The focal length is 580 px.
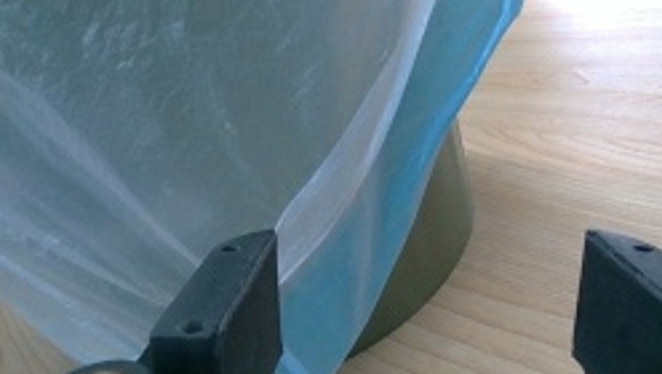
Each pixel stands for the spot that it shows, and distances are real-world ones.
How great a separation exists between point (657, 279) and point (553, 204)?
15.8cm

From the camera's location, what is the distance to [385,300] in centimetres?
20.0

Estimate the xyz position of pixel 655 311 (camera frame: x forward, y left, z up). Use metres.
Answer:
(0.075, -0.045, -0.017)

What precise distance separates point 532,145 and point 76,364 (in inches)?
9.33

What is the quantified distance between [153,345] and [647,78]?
0.28m

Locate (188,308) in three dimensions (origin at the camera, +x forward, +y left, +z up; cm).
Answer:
(8.0, 2.0, -1.7)

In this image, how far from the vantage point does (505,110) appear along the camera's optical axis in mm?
308

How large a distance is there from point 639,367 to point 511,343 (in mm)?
108

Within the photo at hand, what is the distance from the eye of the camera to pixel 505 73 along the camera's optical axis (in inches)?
13.55

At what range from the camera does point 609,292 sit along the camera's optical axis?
87mm

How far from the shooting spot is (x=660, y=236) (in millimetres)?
194

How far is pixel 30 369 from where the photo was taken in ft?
0.92

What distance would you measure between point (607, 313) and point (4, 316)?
0.35 meters

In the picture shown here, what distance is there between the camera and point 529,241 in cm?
21.8

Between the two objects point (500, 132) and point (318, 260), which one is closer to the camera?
point (318, 260)

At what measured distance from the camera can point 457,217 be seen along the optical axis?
21.8 cm

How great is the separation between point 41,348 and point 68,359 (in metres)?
0.03

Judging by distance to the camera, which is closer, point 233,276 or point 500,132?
point 233,276

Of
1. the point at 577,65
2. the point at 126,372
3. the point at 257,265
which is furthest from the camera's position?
the point at 577,65

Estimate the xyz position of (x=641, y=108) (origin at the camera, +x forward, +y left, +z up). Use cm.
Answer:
(26.0, -14.4, 3.6)

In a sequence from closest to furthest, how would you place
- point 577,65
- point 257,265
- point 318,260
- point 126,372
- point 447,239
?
point 126,372 → point 257,265 → point 318,260 → point 447,239 → point 577,65

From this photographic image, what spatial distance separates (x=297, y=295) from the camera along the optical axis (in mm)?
158

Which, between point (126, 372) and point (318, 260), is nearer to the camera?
point (126, 372)
